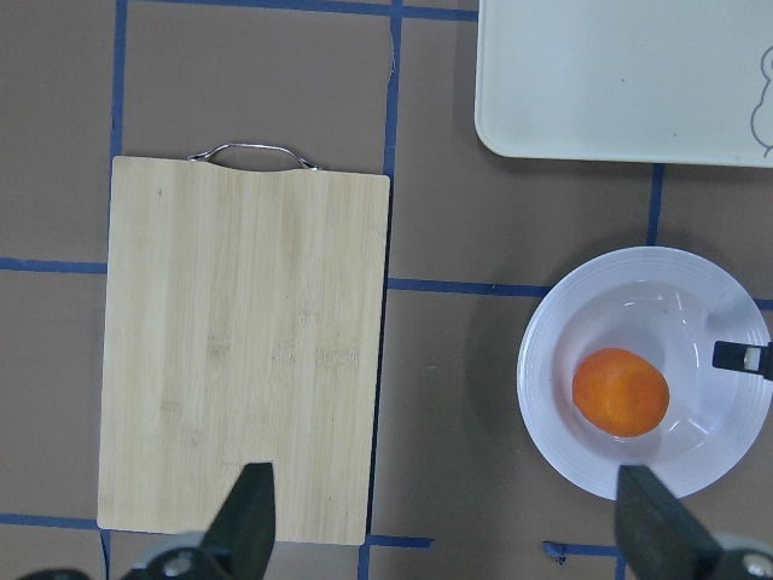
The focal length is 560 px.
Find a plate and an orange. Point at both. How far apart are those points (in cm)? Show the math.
Plate: pixel (658, 302), depth ≈ 49.6 cm
Orange: pixel (621, 395), depth ≈ 45.5 cm
Difference across the image ≈ 9.0 cm
Depth difference = 49.6 − 45.5 = 4.1 cm
Total distance = √(difference across the image² + depth difference²) = √(9.0² + 4.1²) = 9.9 cm
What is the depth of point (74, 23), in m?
0.490
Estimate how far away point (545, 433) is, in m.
0.492
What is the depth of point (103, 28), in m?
0.491
